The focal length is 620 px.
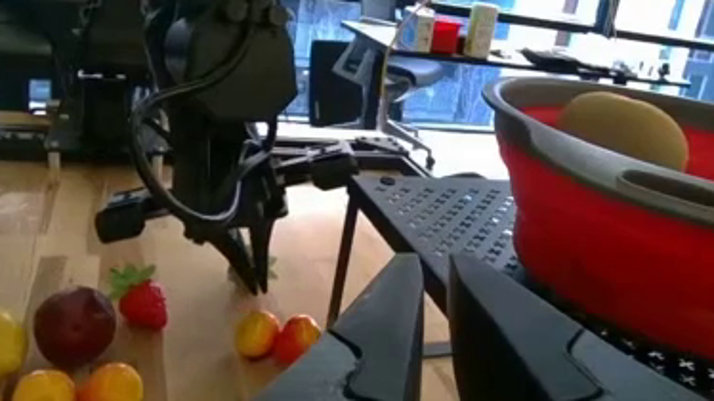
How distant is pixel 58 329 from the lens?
1.236 ft

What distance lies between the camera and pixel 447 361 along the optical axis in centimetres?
45.4

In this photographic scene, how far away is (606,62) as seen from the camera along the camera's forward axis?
3028mm

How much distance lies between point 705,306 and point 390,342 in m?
0.186

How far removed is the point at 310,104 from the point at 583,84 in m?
3.226

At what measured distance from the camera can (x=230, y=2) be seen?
1.092 feet

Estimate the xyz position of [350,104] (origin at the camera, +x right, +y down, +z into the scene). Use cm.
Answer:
(-3.2, -52.6, 334.5)

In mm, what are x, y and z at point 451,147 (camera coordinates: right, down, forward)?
(558, -311, 3605)

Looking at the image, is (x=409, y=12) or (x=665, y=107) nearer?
(x=665, y=107)

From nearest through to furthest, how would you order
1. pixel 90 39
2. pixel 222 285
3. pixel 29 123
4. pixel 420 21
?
pixel 222 285 → pixel 90 39 → pixel 29 123 → pixel 420 21

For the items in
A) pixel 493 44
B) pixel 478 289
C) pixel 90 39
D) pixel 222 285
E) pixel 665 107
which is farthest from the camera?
pixel 493 44

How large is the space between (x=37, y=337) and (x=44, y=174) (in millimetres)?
334

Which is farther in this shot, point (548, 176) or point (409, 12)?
point (409, 12)

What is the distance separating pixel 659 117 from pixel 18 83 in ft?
3.192

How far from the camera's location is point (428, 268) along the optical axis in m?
0.287

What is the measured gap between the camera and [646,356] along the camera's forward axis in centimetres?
23.0

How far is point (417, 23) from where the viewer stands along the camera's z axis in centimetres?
252.4

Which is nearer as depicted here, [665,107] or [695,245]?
[695,245]

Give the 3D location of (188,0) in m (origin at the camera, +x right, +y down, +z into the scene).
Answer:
(-0.099, -0.117, 0.361)

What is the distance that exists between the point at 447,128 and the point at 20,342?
11.215ft

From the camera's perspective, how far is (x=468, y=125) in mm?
3684

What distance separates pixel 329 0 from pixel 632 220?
3461 millimetres

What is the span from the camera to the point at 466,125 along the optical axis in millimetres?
3685
